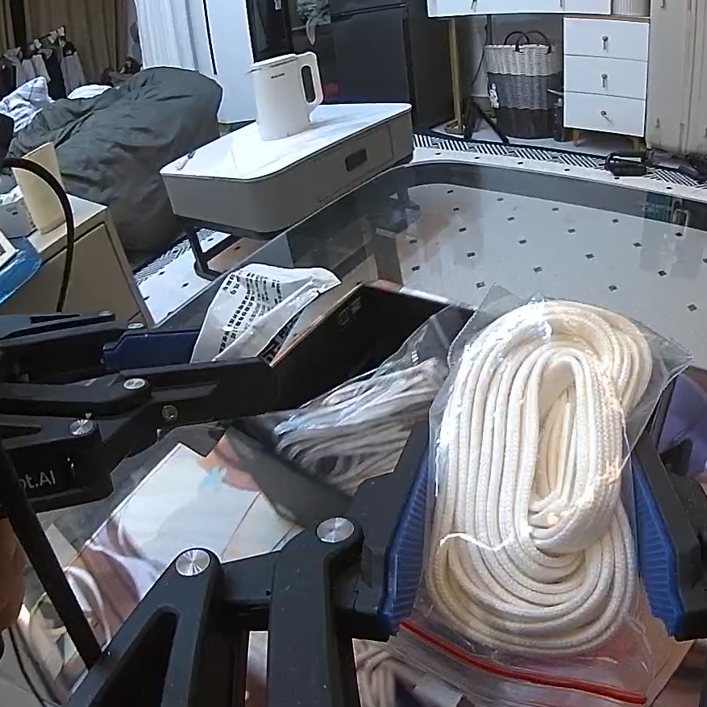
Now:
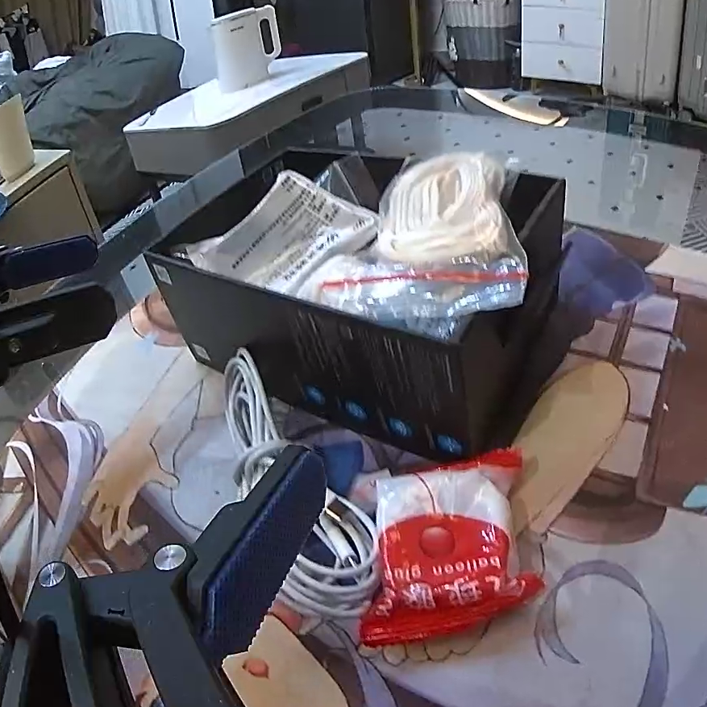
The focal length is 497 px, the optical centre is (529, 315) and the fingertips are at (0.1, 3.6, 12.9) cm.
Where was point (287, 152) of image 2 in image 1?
[362, 288]
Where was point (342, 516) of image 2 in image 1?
out of view
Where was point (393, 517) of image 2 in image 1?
out of view
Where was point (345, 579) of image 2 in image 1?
out of view
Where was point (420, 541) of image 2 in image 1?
out of view
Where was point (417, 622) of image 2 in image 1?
out of view
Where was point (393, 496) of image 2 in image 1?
[518, 699]
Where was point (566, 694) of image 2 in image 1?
out of view
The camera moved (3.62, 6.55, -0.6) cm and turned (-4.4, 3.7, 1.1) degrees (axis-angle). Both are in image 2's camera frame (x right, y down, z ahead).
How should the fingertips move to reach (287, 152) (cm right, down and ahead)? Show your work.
In image 1: (362, 288)
Lens distortion: too large to triangulate
Depth by eye ~ 25.9 cm
Right of the camera ~ -14.5 cm
Down from the camera ~ -9.7 cm
Offset = (right, down, depth) - fingertips = (-14.5, -9.7, 25.9) - (0.1, 3.6, 12.9) = (-14.6, -13.3, 13.0) cm
Would closing now pinch that exact spot? no
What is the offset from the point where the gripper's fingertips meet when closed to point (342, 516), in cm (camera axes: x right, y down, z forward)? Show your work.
In image 1: out of view, so can't triangulate
Depth by eye ~ 16.1 cm
Right of the camera ~ -6.8 cm
Down from the camera ~ 7.3 cm
Offset = (right, down, depth) - fingertips = (-6.8, 7.3, 16.1) - (0.1, 3.6, 12.9) = (-6.9, 3.7, 3.2) cm
Would closing now pinch that exact spot? no
